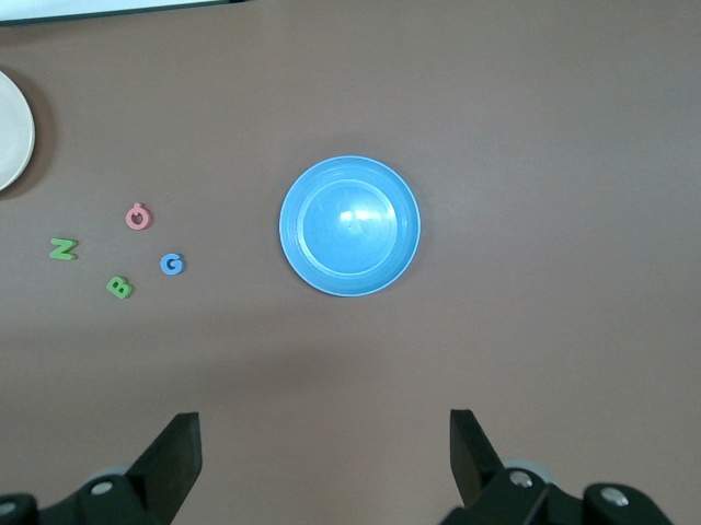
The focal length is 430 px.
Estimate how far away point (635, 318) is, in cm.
62.4
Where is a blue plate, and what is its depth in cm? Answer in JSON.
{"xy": [348, 216], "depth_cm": 61.3}
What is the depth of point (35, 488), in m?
0.638
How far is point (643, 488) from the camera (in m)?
0.635
